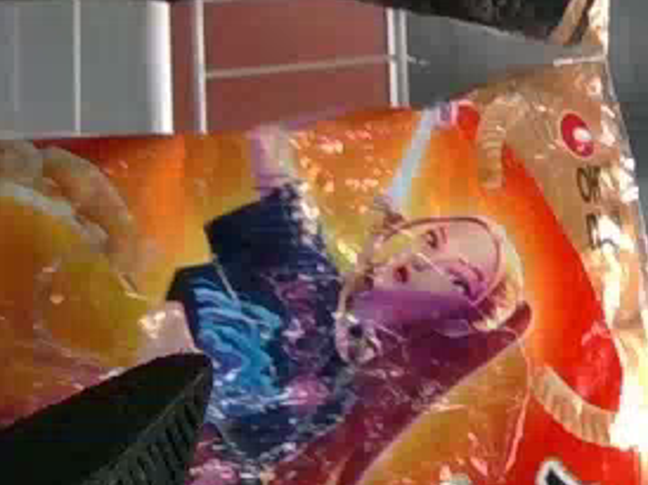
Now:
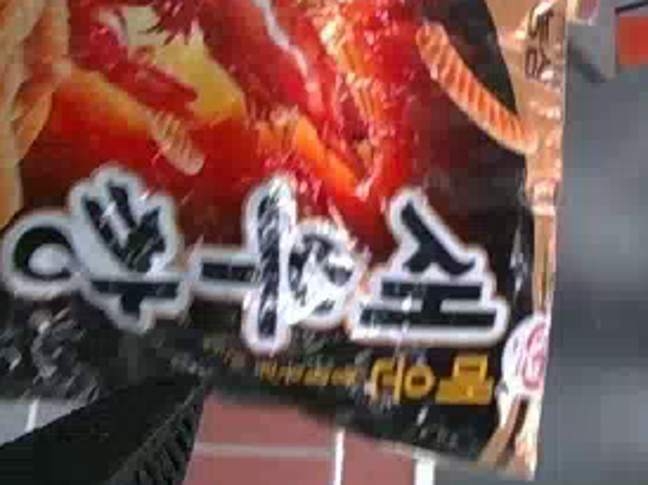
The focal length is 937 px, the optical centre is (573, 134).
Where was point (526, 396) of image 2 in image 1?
out of view
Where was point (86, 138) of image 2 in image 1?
out of view
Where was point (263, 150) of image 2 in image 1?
out of view
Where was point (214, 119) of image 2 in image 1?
out of view
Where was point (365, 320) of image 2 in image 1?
out of view
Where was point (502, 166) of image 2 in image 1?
out of view
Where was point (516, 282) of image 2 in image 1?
out of view
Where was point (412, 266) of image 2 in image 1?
out of view
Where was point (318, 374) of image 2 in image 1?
out of view
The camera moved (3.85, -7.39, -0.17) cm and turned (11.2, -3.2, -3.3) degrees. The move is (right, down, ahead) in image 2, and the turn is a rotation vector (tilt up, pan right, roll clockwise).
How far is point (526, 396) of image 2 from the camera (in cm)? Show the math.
Same point in image 1: out of view, so can't triangulate
Depth by eye ≈ 28.4 cm
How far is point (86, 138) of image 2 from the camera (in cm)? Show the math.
Same point in image 1: out of view, so can't triangulate
Depth by eye ≈ 25.0 cm
